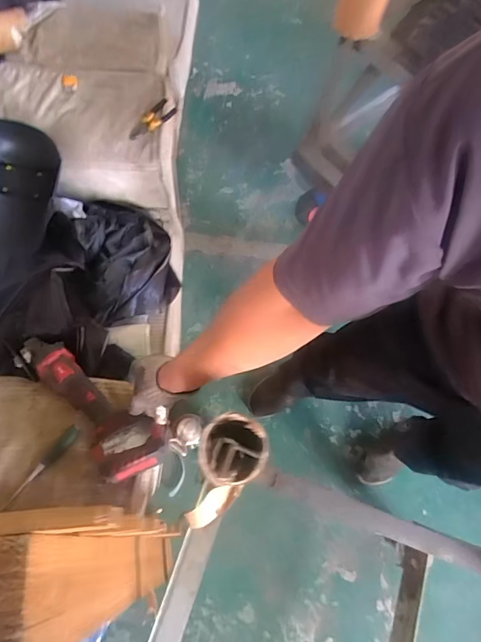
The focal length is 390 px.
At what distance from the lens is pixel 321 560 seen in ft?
4.08

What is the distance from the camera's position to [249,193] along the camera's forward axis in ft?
5.35

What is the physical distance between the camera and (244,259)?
1.52 metres

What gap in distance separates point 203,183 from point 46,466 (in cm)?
122.7

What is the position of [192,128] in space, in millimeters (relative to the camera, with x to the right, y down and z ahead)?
(-211, -830, 1641)

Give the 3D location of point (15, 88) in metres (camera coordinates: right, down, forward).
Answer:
(-0.596, -0.614, 0.975)

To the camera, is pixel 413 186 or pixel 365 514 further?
pixel 365 514

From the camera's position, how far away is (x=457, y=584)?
1.16m

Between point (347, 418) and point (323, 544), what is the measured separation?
38.9 centimetres

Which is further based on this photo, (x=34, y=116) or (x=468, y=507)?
(x=468, y=507)

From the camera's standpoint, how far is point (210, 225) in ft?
5.09

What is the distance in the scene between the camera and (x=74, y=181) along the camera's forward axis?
3.351ft

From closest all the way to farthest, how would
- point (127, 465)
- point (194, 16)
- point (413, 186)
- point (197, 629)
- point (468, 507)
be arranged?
point (413, 186), point (127, 465), point (197, 629), point (468, 507), point (194, 16)

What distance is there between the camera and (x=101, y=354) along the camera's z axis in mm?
844

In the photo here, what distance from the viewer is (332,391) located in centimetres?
85.3

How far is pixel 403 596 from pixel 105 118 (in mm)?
1467

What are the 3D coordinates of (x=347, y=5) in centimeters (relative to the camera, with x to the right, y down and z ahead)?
(19.6, -58.1, 70.4)

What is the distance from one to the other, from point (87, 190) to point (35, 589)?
3.189ft

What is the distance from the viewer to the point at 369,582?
1.22 meters

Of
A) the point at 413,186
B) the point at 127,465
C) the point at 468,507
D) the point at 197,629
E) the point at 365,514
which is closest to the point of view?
the point at 413,186

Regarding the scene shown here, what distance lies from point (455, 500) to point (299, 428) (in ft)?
1.65

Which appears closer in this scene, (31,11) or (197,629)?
(31,11)

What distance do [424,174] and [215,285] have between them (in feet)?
4.22
